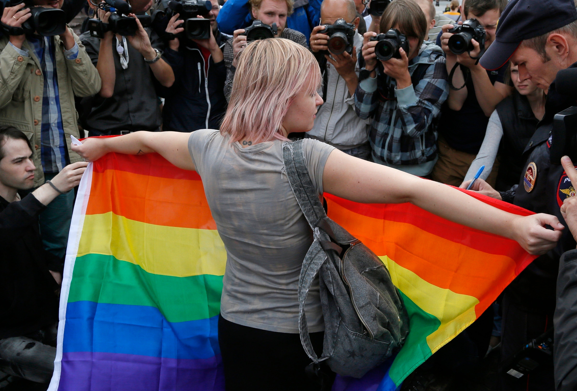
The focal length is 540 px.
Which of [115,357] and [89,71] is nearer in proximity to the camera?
[115,357]

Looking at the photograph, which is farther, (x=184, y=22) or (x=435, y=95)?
(x=184, y=22)

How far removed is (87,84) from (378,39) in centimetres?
213

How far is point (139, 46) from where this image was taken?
4.10 m

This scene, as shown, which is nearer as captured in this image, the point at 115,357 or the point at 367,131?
the point at 115,357

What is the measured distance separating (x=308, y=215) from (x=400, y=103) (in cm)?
167

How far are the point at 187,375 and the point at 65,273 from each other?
848mm

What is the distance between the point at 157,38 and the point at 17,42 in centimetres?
113

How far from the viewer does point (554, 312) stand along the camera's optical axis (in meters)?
2.00

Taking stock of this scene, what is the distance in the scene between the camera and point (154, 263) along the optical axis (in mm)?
2936

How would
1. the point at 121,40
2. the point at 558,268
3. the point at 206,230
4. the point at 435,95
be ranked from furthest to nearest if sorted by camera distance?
the point at 121,40 > the point at 435,95 > the point at 206,230 > the point at 558,268

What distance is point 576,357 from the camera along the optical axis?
132cm

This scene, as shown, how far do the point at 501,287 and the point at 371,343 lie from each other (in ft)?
1.88

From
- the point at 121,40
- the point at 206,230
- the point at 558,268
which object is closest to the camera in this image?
the point at 558,268

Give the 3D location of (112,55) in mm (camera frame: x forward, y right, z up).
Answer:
(4081, -1308, 1045)

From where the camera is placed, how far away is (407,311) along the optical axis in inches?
91.8

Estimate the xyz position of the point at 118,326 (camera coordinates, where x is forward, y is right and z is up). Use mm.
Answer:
(2971, -920, -713)

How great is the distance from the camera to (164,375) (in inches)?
115

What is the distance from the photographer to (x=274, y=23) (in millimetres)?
4219

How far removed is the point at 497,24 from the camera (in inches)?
113

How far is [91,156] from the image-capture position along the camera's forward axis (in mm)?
2860

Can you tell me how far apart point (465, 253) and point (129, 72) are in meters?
3.08

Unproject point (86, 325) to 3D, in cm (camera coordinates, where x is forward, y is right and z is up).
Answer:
(295, -109, -70)
